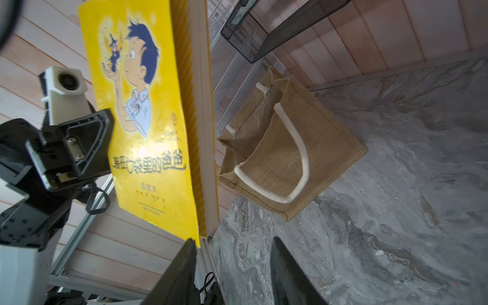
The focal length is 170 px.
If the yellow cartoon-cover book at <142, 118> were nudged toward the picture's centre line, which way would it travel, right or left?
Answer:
Right
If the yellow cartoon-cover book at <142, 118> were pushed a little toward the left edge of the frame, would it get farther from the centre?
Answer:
Yes
